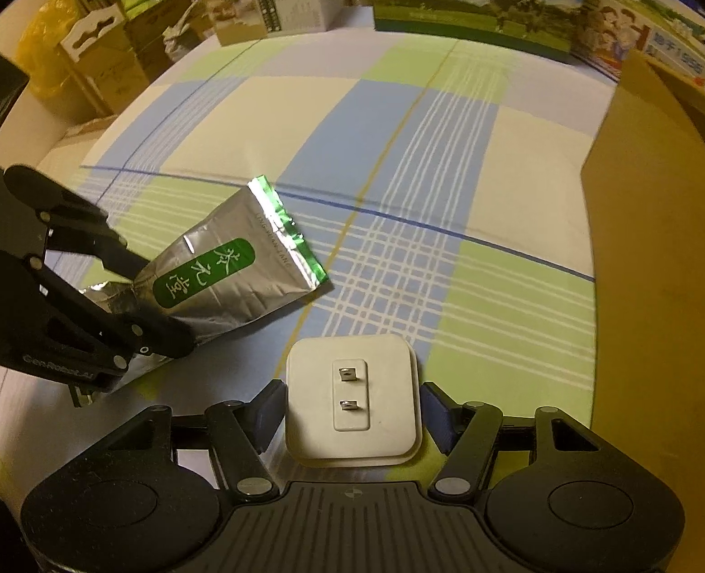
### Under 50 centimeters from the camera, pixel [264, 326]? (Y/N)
Y

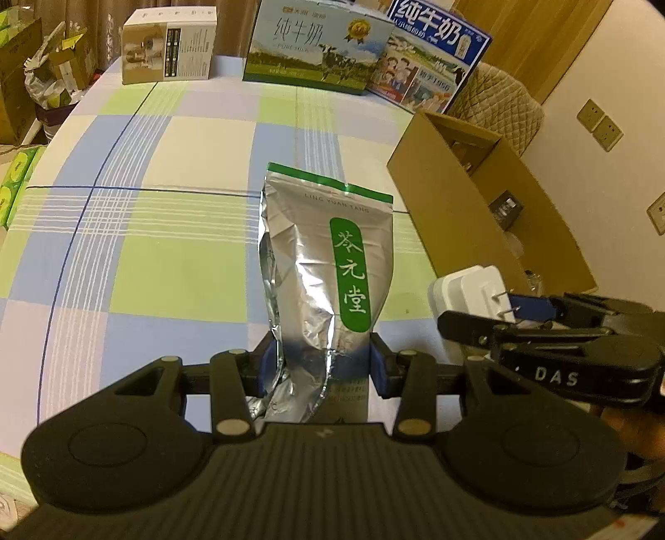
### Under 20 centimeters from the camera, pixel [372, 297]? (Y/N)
Y

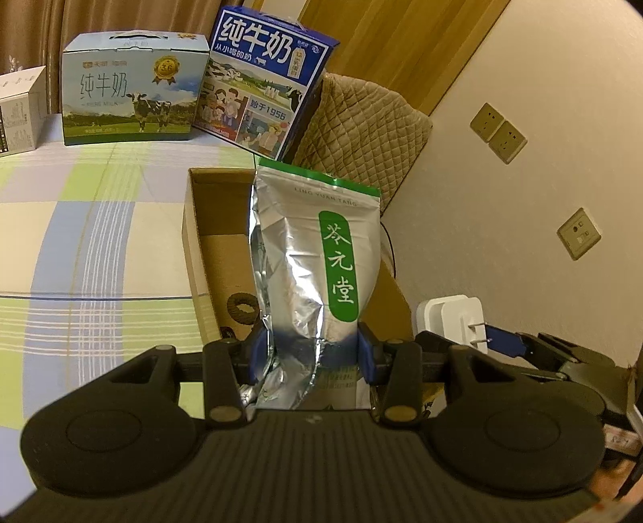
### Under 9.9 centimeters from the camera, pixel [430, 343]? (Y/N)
N

